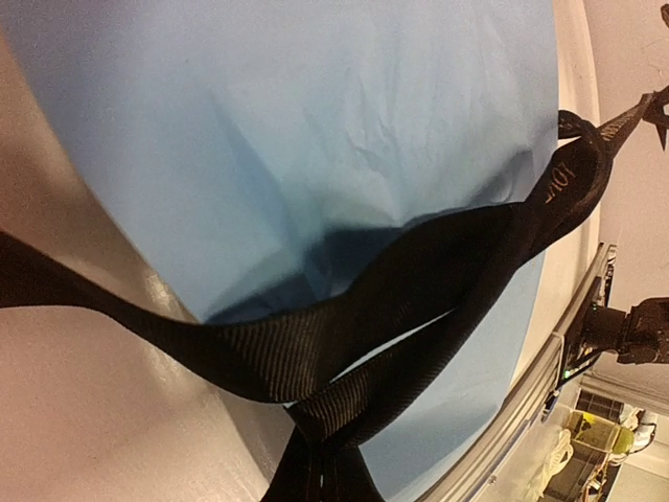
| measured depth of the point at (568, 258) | 34.9 cm |
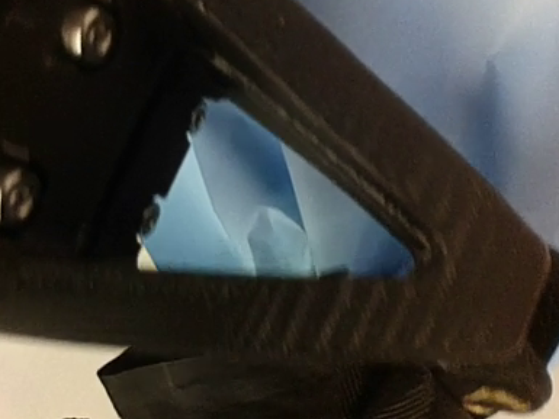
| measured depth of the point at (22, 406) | 30.5 cm |
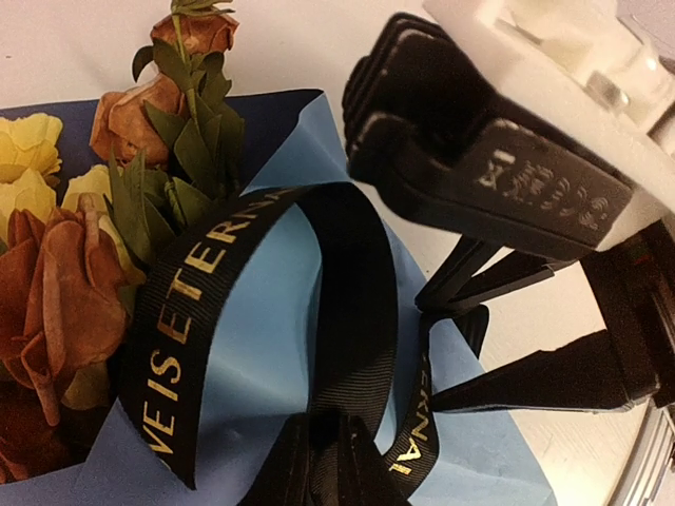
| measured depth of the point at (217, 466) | 8.2 cm |
